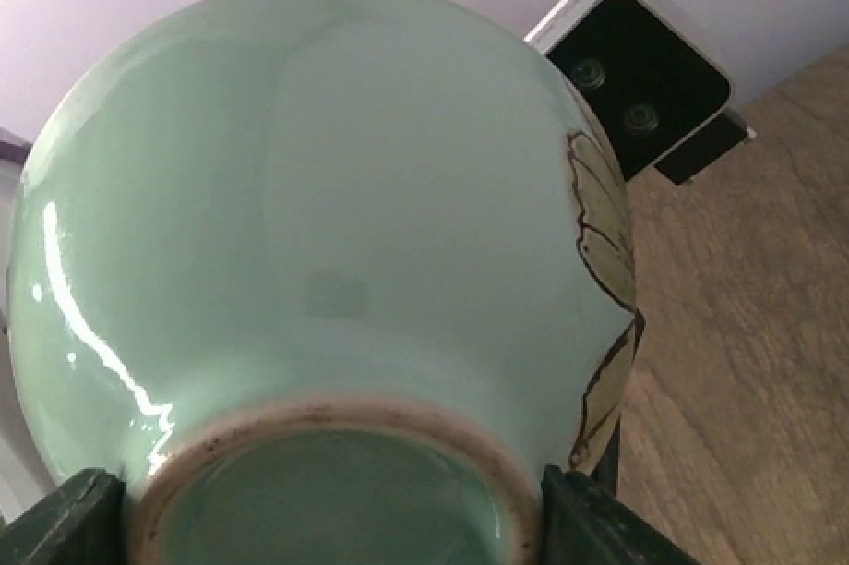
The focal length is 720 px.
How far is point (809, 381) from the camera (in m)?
0.333
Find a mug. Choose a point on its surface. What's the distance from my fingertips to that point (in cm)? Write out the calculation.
Where the fingertips would meet: at (333, 513), depth ≈ 9.5 cm
Mug: at (322, 300), depth ≈ 8.8 cm
Ahead = object depth − fingertip depth = 8.8 − 9.5 = -0.7 cm
Right of the fingertips ≈ -0.1 cm
Down from the fingertips ≈ -2.9 cm
Distance = √(ahead² + right² + down²) = √((-0.7)² + (-0.1)² + (-2.9)²) = 3.0 cm
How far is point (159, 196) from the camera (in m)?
0.095
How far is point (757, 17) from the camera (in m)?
0.555
